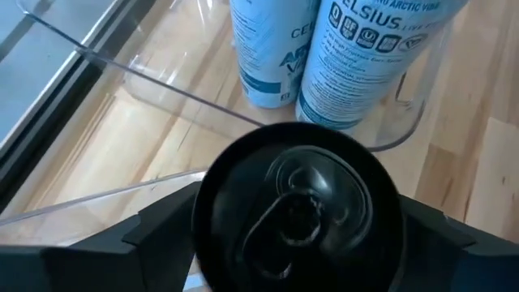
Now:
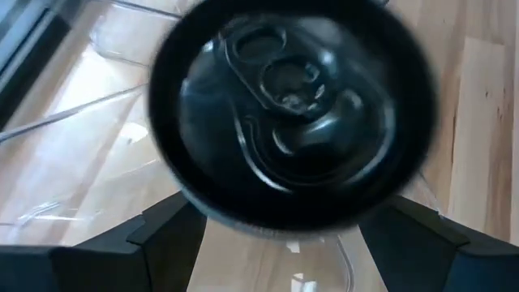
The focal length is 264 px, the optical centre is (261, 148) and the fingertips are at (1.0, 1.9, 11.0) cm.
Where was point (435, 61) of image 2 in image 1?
[454, 141]
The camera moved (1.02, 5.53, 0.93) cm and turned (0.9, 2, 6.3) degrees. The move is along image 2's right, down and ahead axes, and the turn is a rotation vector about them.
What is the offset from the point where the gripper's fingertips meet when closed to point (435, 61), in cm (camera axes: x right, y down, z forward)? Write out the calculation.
Same point in image 1: (454, 141)
Lens distortion: small
With the camera's turn undone = (454, 141) rotated by (-0.9, -2, -6.3) degrees = (438, 125)
Disparity in y = 125 - 61 = 64 px
Pixels from centre = 125 - 148 = -23 px
Depth = (focal length * move down - pixels from centre * move ahead) / disparity = (264 * 5.53 - (-23) * 0.93) / 64 = (1459.92 - (-21.39)) / 64 = 1481.31 / 64 = 23.1 cm
Right of the camera: about 15.4 cm
Down from the camera: about -7.8 cm
From the fingertips = (right, down, depth) - fingertips = (15.4, -7.8, 23.1) - (1.0, 1.9, 11.0) = (14.4, -9.7, 12.1) cm
If I closed now, would that point be between the fingertips? no
